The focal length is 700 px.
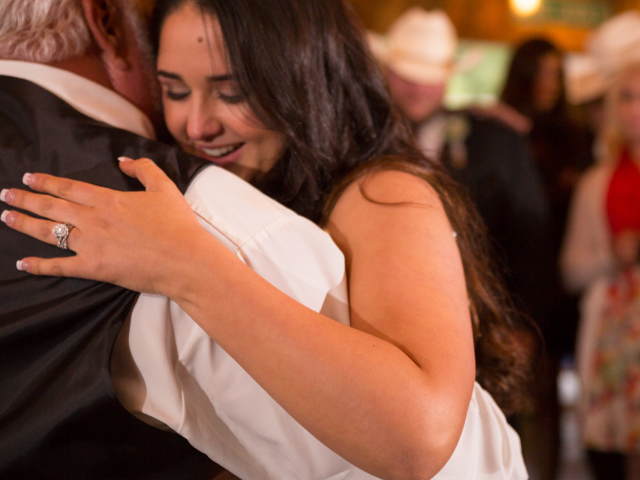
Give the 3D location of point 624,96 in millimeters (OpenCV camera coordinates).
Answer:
(1220, -574, 2761)

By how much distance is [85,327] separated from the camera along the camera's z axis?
0.88m

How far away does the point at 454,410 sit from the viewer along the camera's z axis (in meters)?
0.81

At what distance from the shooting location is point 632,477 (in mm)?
2575

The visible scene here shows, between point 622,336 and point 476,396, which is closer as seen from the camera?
point 476,396

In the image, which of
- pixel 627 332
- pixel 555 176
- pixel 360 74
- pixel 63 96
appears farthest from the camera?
pixel 555 176

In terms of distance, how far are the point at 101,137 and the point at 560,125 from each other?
2666 millimetres

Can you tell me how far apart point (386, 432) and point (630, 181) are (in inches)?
88.5

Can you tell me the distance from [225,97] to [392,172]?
0.30 meters

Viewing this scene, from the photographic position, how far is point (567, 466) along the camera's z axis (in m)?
3.62

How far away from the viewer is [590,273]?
8.78 ft

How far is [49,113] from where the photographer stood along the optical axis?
932 mm

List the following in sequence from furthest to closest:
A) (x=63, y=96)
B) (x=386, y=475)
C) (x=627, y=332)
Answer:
(x=627, y=332) > (x=63, y=96) > (x=386, y=475)

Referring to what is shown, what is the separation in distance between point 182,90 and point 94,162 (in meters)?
0.32

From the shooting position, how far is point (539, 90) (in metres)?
3.12

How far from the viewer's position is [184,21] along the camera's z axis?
113 cm

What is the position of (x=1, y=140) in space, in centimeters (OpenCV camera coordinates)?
(-41, -13, 92)

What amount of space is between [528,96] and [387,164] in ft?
7.39

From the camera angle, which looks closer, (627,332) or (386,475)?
(386,475)

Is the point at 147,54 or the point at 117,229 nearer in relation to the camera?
the point at 117,229

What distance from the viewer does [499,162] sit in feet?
8.62

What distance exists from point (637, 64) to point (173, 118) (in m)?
2.28

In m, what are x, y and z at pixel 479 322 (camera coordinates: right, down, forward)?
(0.30, 0.15, 1.29)
